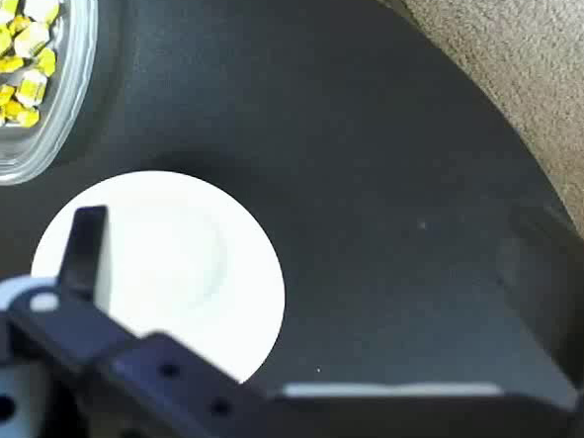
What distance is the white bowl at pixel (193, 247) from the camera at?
Roughly 0.506m from the viewpoint.
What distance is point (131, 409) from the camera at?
Roughly 0.088m from the viewpoint.
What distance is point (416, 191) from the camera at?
Roughly 0.528m from the viewpoint.
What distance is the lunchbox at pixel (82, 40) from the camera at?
Roughly 0.423m from the viewpoint.
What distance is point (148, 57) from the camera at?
Roughly 0.486m from the viewpoint.
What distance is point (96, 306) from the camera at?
Roughly 0.116m from the viewpoint.
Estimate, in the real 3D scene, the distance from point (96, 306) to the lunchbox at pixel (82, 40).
They're about 0.344m apart.
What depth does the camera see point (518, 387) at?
That's 0.567m.
